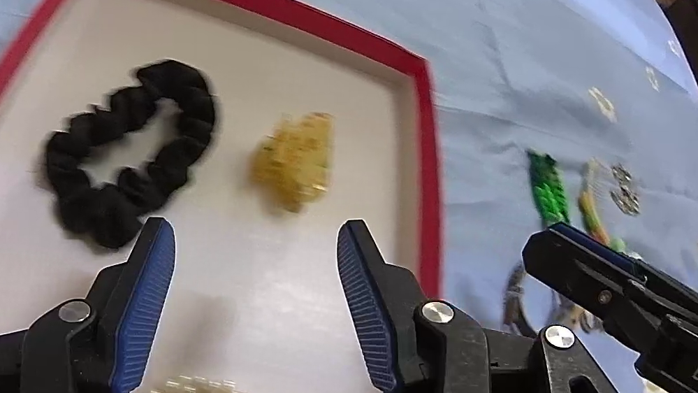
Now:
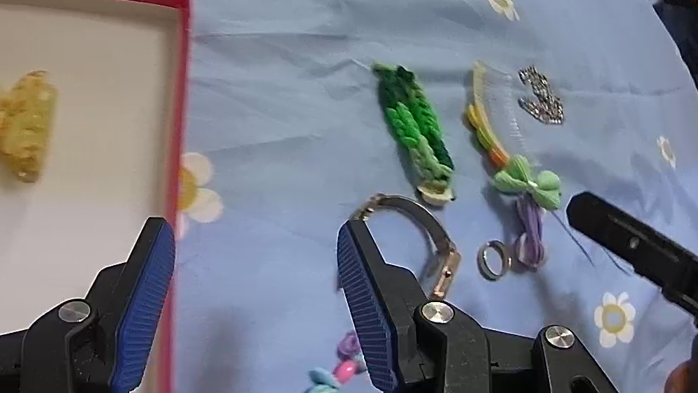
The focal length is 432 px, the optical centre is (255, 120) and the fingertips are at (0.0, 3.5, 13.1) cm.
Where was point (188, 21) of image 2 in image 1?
[428, 91]
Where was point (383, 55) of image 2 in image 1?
[532, 142]
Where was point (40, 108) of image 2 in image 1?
[328, 148]
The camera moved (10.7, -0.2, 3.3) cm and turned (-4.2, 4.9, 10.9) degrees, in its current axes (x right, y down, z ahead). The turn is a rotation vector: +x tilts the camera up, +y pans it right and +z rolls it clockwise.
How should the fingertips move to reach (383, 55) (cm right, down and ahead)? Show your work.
Same point in image 1: (532, 142)
Lens distortion: too large to triangulate
Depth: about 26.9 cm
Right of the camera: about 8.3 cm
Down from the camera: about -4.2 cm
Offset = (right, down, depth) - fingertips = (8.3, -4.2, 26.9) - (0.0, 3.5, 13.1) = (8.3, -7.7, 13.8) cm
If I closed now, would that point be between the fingertips? no
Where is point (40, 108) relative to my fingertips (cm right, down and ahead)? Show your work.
Same point in image 1: (328, 148)
Lens distortion: too large to triangulate
Depth: about 16.8 cm
Right of the camera: about -9.1 cm
Down from the camera: about -0.5 cm
Offset = (right, down, depth) - fingertips = (-9.1, -0.5, 16.8) - (0.0, 3.5, 13.1) = (-9.1, -4.0, 3.7) cm
If I closed now, would that point be between the fingertips? no
